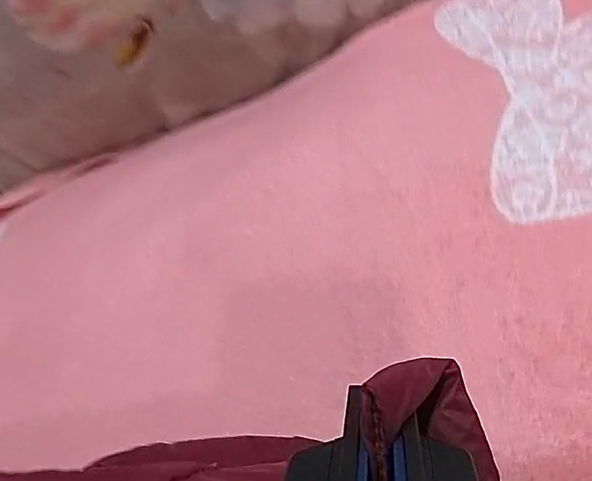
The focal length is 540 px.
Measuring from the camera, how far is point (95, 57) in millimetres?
439

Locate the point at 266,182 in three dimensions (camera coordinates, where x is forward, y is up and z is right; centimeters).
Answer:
(35.7, 3.8, -2.0)

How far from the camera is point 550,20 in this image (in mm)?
373

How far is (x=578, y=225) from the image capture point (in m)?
0.239

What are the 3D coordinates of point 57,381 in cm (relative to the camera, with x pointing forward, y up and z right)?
(35.0, -9.5, -17.1)

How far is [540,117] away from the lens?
1.000ft

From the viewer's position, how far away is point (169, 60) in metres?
0.457

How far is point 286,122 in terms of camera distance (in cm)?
41.2

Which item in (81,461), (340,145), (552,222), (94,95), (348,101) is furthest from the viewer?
(94,95)

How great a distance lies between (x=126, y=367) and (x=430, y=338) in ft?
0.637

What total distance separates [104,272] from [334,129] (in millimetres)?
202

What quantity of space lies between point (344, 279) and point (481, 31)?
0.257 metres

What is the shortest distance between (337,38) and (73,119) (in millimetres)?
269

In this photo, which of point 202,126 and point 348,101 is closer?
point 348,101

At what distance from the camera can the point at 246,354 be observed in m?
0.283

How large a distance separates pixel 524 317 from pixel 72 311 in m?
0.324

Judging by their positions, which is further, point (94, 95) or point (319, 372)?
point (94, 95)

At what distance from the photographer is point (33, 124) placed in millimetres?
500

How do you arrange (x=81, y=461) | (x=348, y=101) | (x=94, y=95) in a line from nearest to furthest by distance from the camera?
(x=81, y=461) < (x=348, y=101) < (x=94, y=95)

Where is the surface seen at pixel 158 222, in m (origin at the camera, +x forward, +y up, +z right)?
(0.399, 0.014, -0.103)

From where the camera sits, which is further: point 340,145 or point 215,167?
point 215,167

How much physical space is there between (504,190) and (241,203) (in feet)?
0.551

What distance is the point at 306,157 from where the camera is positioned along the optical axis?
35.6 cm
